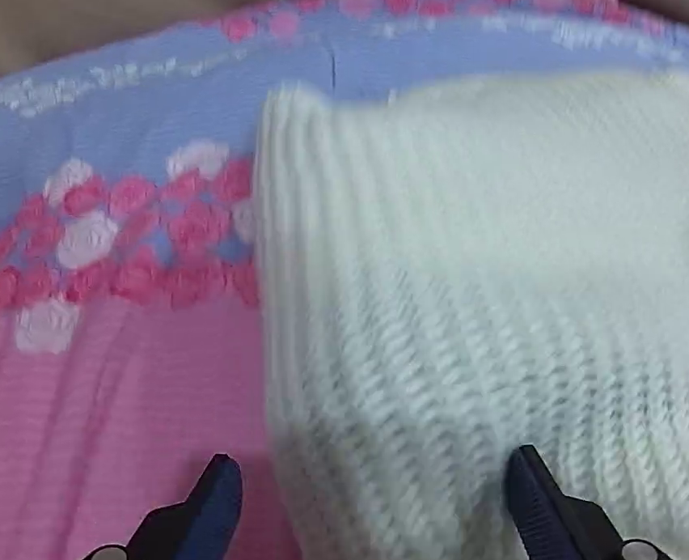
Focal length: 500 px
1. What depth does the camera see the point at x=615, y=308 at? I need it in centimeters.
approximately 11.7 cm
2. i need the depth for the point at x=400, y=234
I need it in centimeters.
approximately 13.5 cm
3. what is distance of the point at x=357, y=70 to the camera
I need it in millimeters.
approximately 324 mm
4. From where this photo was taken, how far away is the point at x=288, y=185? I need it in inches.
approximately 6.3 in
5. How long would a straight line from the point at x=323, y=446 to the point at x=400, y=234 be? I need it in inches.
approximately 2.4 in
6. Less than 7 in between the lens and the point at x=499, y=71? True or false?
false
